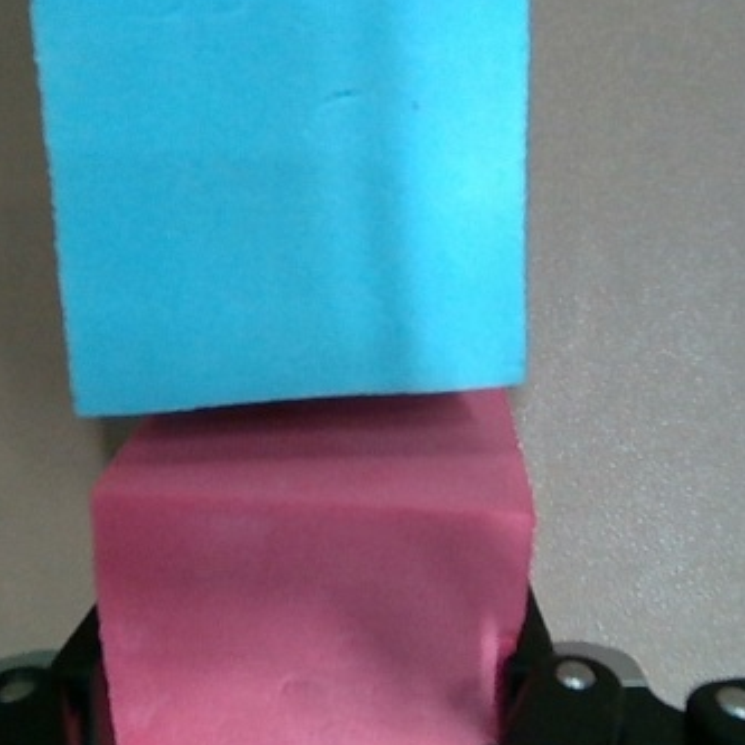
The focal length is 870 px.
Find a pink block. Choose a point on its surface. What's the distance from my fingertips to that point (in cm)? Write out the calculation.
Where the fingertips would meet: at (321, 593), depth ≈ 16.4 cm
Pink block: at (312, 564), depth ≈ 11.6 cm
Forward = object depth - fingertip depth = 11.6 - 16.4 = -4.8 cm
Right of the fingertips ≈ 0.2 cm
Down from the fingertips ≈ -2.1 cm
Total distance = √(forward² + right² + down²) = √((-4.8)² + 0.2² + (-2.1)²) = 5.2 cm
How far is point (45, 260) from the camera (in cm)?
17.6
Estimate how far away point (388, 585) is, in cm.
11.7
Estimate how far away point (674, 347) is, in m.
0.178
